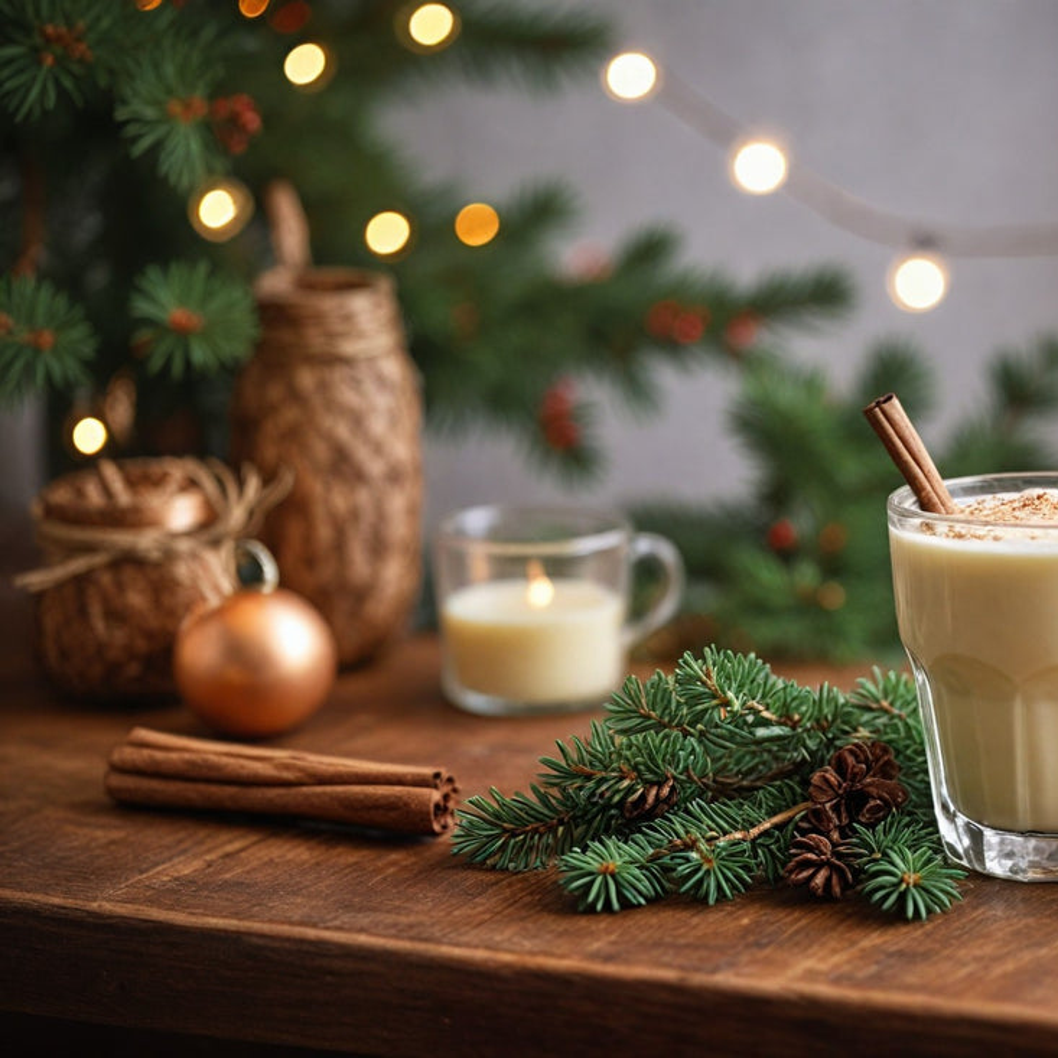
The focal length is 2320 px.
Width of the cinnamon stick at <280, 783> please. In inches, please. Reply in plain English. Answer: To grasp the cinnamon stick at <280, 783>, the gripper must open about 0.6 inches.
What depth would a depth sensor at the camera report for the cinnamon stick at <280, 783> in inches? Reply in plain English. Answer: The distance from the camera to the cinnamon stick at <280, 783> comes out to 23.1 inches.
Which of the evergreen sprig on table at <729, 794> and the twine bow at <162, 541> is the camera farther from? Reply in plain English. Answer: Comparing how far the evergreen sprig on table at <729, 794> and the twine bow at <162, 541> are from the camera, the farther is the twine bow.
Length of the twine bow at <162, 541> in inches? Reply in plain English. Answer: The true length of the twine bow at <162, 541>, not its pixel size, is 3.3 inches.
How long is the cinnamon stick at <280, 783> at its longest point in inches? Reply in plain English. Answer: The estimated length of the cinnamon stick at <280, 783> is 3.5 inches.
